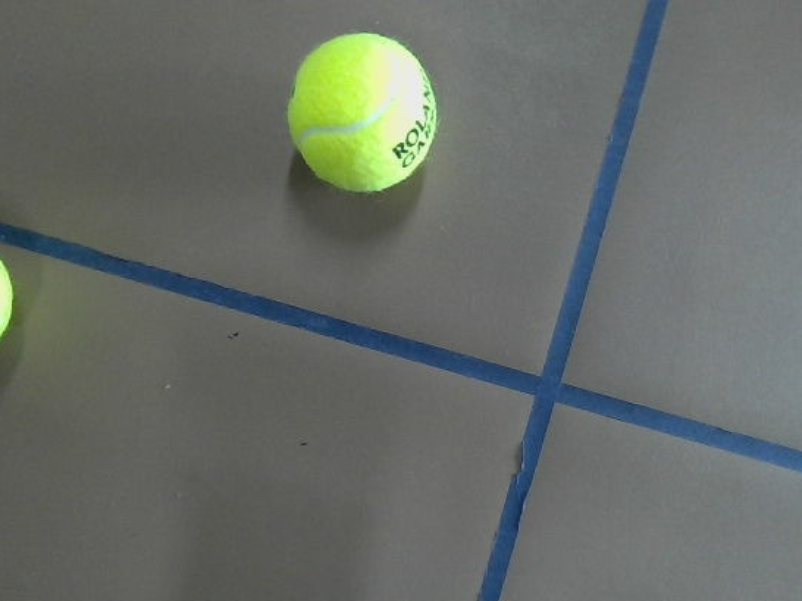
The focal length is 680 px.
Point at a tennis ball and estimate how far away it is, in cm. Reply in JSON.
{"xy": [363, 106], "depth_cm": 28.3}
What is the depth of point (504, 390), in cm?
34.0
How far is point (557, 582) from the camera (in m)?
0.335
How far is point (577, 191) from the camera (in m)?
0.344
